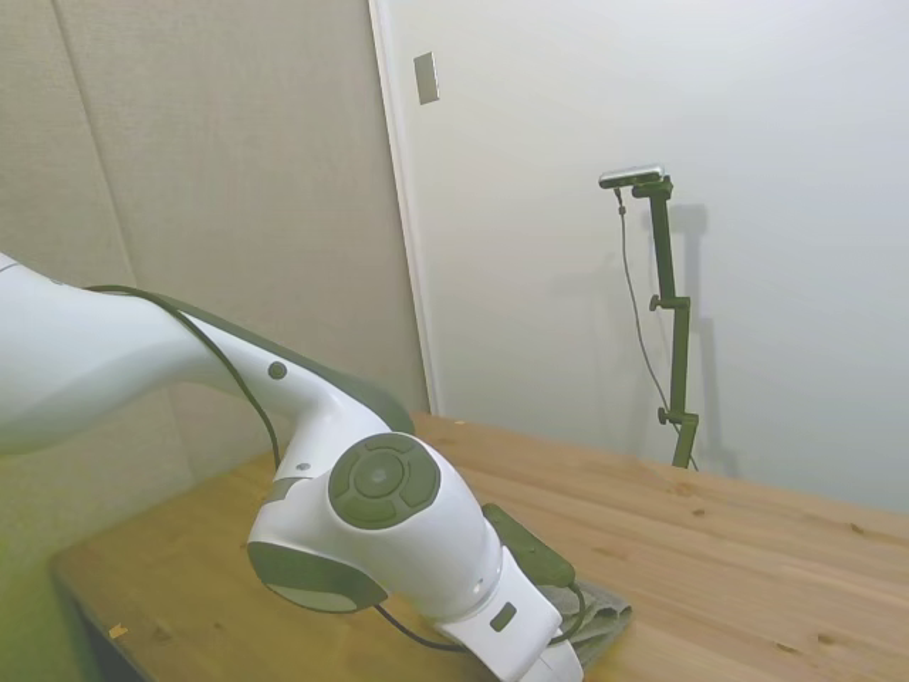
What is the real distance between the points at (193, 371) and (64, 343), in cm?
9.6
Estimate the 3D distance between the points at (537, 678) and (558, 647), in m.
0.03
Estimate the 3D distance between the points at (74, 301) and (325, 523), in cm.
20.5
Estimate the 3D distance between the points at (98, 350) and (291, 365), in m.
0.14
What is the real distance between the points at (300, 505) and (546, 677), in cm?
22.3
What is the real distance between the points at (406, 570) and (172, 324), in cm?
22.9
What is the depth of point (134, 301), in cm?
37.5
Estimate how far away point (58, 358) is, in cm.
31.3
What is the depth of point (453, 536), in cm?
35.7
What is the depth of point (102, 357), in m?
0.33
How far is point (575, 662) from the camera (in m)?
0.43
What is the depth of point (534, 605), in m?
0.41
